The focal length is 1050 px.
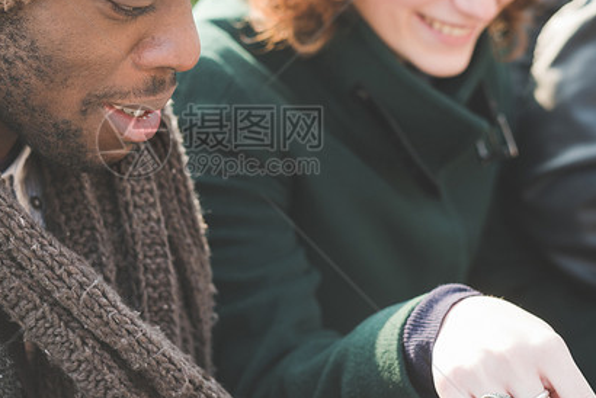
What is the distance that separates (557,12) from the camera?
11.5 ft

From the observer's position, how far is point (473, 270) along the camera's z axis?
335 cm

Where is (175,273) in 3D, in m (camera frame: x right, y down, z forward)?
(-0.27, 0.17, 2.32)

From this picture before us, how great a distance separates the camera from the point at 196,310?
94.1 inches

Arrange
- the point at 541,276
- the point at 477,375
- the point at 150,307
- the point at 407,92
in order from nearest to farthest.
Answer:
1. the point at 477,375
2. the point at 150,307
3. the point at 407,92
4. the point at 541,276

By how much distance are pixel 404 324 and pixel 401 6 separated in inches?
39.9

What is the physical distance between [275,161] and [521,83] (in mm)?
1140

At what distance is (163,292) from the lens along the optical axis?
228cm

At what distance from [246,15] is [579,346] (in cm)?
133

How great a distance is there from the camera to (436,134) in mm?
2860

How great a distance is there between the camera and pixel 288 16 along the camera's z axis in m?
2.77

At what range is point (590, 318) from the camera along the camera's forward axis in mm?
3176

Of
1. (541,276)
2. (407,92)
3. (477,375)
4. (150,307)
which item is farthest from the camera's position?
(541,276)

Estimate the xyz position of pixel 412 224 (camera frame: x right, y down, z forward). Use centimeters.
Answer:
(31, 7, 289)

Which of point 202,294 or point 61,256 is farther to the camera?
point 202,294

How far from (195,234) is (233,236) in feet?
0.70

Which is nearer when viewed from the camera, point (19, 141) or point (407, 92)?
point (19, 141)

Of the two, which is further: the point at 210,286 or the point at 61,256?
the point at 210,286

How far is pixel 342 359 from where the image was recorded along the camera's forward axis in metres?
2.27

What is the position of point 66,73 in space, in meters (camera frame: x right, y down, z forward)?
(-0.42, -0.23, 1.88)

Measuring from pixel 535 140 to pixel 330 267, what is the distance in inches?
33.1

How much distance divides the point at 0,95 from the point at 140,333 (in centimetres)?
54

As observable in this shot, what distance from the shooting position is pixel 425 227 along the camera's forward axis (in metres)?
2.91
